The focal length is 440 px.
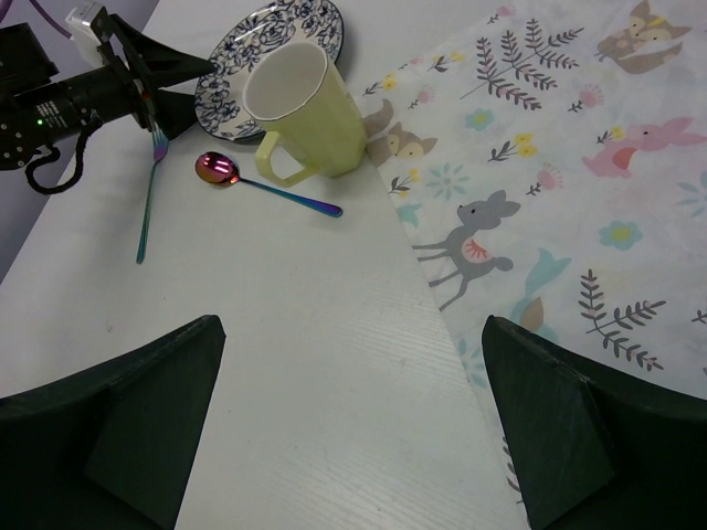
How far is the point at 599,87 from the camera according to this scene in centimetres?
35.6

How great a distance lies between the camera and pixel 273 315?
413mm

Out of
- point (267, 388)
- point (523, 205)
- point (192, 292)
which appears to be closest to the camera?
point (523, 205)

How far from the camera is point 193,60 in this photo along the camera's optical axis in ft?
1.664

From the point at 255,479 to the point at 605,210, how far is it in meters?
0.346

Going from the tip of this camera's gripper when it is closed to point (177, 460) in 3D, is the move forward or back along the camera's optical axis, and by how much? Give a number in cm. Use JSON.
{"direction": "back", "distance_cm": 3.6}

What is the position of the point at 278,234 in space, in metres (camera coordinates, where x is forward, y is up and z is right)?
(0.447, 0.029, -0.072)

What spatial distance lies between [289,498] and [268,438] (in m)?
0.050

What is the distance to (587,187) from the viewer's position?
0.328 metres

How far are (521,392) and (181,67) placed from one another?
0.527 metres

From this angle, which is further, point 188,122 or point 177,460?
point 188,122

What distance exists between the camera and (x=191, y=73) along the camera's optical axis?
1.658 feet

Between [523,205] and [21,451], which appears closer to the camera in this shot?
[21,451]

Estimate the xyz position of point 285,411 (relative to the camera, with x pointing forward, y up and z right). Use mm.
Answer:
(371, -127, -55)

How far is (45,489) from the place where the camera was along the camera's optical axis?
66 mm

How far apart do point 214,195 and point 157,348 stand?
42.9cm

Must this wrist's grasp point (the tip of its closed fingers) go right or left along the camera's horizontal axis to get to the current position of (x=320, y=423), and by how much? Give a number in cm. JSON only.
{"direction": "left", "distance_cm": 2.3}

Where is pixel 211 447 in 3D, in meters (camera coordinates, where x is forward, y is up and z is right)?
(0.388, -0.166, -0.124)

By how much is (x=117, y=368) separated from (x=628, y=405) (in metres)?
0.100

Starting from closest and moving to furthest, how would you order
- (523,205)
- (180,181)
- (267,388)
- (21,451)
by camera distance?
(21,451), (523,205), (267,388), (180,181)

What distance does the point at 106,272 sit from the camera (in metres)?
0.547

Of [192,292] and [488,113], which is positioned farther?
[192,292]

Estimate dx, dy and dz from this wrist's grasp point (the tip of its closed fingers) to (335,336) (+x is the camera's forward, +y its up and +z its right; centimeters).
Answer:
(22.8, -4.2, -1.3)

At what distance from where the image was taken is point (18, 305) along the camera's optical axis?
23.89 inches

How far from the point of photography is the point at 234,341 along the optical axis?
1.383ft

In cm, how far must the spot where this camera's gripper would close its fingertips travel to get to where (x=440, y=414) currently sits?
20.2

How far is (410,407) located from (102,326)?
0.388 m
